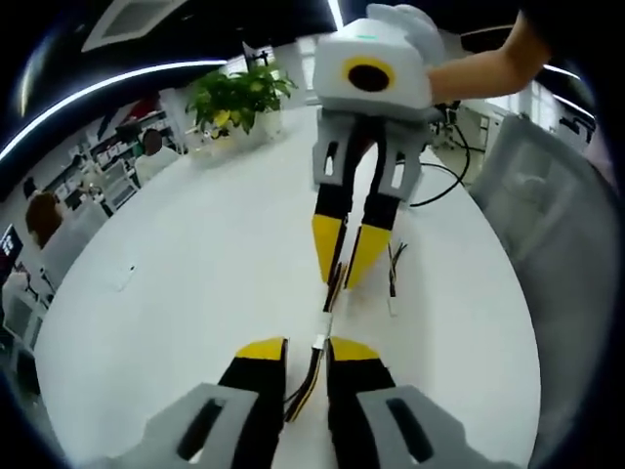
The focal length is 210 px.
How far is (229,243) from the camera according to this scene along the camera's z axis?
278 mm

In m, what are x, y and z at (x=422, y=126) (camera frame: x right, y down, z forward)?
(0.080, -0.083, 0.117)

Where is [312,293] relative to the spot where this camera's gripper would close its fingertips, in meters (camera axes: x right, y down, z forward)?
(0.003, 0.002, 0.074)

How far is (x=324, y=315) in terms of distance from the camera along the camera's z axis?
179 mm

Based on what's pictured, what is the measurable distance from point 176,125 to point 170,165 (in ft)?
14.982

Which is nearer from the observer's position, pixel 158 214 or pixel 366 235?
pixel 366 235

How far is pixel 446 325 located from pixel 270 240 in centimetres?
22.7

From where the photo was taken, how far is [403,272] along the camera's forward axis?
19.7 cm

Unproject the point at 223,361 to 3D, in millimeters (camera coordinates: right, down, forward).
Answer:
(-81, 111, 154)

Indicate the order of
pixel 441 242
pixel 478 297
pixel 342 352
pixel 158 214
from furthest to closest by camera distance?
pixel 158 214
pixel 441 242
pixel 478 297
pixel 342 352

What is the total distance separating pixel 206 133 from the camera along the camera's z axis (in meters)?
0.599

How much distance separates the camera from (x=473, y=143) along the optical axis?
2.267 m

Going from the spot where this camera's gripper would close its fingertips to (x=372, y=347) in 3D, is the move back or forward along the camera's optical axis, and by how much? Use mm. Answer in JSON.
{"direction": "forward", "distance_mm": 24}

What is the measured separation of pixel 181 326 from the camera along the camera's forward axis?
18.4cm

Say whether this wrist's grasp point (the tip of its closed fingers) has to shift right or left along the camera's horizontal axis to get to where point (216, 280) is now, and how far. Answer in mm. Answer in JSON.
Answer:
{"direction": "left", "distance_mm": 113}

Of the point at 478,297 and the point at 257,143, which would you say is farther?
the point at 257,143

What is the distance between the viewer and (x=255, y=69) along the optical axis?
469 mm

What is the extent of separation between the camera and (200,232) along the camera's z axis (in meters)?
0.315

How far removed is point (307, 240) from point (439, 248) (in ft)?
0.535

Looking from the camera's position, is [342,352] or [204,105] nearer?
[342,352]

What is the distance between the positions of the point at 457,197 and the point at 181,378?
444 millimetres

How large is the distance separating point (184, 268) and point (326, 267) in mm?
224

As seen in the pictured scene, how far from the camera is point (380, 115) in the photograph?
0.406 feet

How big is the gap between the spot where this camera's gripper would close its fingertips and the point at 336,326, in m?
0.056

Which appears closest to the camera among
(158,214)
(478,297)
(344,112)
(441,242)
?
(344,112)

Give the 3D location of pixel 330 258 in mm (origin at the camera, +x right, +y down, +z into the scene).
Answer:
(13, 12, 142)

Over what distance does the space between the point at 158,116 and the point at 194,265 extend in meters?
5.665
